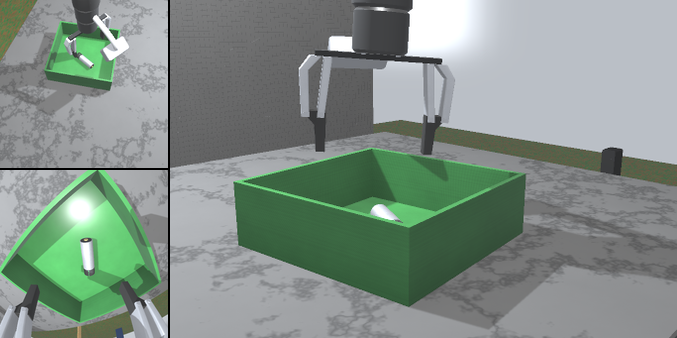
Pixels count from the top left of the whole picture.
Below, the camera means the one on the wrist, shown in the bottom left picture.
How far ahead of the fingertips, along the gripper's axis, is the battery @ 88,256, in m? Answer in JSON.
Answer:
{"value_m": 0.065}
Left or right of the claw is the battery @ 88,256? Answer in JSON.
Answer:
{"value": "right"}
